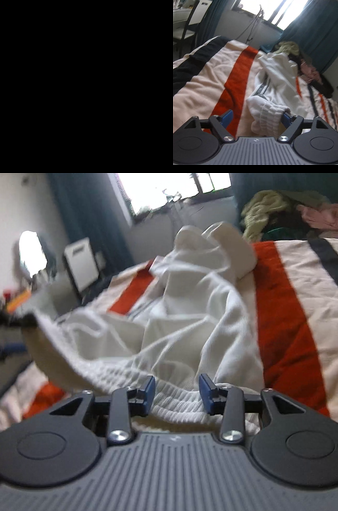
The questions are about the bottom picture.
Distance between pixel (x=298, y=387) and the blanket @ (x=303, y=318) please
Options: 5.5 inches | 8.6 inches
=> 5.5 inches
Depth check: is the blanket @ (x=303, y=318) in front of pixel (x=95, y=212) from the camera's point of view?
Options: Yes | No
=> Yes
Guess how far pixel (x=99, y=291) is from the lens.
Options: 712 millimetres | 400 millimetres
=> 712 millimetres
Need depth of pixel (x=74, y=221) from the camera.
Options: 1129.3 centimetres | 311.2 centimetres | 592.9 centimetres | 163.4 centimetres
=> 163.4 centimetres
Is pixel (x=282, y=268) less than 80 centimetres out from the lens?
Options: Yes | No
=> Yes
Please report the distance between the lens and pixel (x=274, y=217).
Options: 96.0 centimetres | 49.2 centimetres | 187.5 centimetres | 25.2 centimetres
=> 96.0 centimetres
